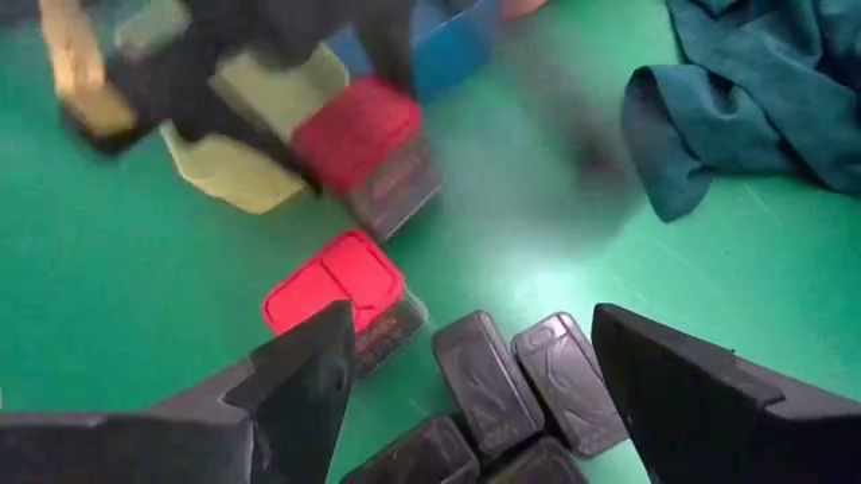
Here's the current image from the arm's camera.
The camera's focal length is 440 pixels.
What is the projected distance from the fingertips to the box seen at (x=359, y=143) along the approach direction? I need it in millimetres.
126 mm
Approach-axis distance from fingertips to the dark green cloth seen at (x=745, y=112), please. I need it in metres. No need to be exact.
0.18 m
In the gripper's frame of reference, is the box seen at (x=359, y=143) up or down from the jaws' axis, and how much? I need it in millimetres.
up: 27 mm
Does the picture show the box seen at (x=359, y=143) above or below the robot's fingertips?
above
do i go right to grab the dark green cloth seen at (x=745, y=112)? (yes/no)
yes
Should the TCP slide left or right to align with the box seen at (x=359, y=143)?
left
